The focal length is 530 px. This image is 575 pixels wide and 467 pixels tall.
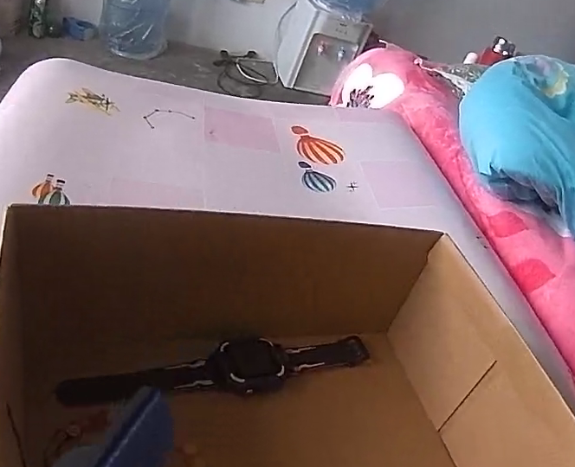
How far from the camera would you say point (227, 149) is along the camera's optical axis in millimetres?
615

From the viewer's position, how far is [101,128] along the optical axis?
56.7cm

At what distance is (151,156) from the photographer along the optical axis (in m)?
0.55

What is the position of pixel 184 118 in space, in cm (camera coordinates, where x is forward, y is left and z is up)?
(64.4, 13.1, 14.2)

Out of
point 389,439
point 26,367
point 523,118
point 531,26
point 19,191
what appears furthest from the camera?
point 531,26

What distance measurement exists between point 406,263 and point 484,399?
118 millimetres

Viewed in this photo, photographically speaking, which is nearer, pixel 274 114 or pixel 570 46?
pixel 274 114

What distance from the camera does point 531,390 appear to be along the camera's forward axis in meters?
0.29

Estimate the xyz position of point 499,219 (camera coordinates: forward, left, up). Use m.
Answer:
(0.627, -0.263, 0.019)

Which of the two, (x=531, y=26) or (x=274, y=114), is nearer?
(x=274, y=114)

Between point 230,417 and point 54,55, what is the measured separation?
1850 millimetres

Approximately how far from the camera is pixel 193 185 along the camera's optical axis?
0.54 metres

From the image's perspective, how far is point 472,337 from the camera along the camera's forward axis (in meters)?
0.34

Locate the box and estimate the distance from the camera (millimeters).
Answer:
[556, 413], 272 millimeters

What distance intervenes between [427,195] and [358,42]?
1597mm

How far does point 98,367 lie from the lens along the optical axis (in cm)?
33.6

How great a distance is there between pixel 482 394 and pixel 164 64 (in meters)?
1.96

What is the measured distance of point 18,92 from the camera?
58.8 centimetres
